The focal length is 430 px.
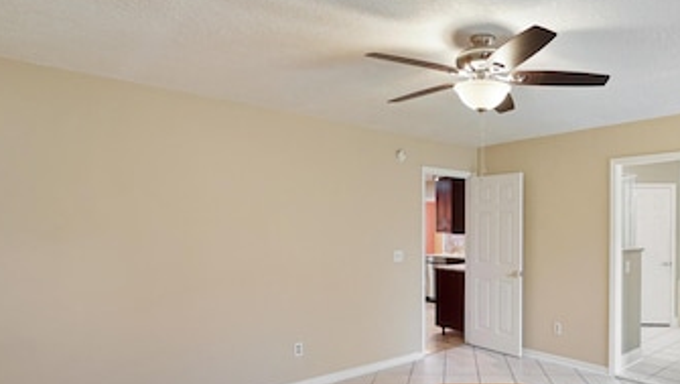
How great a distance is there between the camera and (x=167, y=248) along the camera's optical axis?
3.66m

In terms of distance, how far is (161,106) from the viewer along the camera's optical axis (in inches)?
146

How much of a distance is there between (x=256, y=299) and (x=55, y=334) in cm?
124

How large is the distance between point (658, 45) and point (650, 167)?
459 cm

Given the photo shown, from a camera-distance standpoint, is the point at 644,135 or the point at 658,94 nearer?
the point at 658,94

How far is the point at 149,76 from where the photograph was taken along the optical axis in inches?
136

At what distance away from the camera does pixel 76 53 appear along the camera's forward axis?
124 inches

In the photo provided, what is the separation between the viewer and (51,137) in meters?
3.40

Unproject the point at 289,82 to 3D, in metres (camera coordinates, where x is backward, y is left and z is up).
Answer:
(-3.32, 0.27, 0.75)

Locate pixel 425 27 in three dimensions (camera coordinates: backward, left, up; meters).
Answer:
(-2.19, -0.47, 0.82)

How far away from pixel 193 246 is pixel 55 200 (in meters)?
0.84

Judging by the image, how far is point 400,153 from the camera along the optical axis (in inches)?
183

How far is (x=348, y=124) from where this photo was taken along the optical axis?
173 inches

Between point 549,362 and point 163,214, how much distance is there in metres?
3.87

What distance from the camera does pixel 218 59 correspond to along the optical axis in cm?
301

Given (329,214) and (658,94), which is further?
(329,214)

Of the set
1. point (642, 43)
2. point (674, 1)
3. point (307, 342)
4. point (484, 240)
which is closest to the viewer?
point (674, 1)

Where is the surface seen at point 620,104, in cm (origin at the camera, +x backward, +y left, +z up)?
(-309, -231, 73)

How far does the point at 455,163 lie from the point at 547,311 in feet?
6.63

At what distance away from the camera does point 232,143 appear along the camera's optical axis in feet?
12.9

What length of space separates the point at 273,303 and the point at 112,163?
61.2 inches

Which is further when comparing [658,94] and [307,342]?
[307,342]

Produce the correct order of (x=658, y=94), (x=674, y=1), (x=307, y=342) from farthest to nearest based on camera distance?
(x=307, y=342)
(x=658, y=94)
(x=674, y=1)
